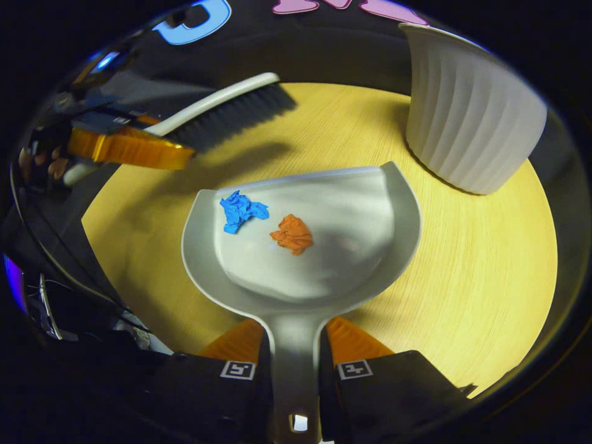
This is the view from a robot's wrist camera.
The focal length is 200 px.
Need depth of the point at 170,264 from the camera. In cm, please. 19.7 centimetres
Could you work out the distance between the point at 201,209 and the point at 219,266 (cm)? 6.4 centimetres
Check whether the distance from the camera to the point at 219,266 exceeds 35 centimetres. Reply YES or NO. NO
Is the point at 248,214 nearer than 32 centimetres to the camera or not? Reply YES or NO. YES
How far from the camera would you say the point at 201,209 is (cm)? 17.4 centimetres
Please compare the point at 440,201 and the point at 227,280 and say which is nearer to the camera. The point at 227,280
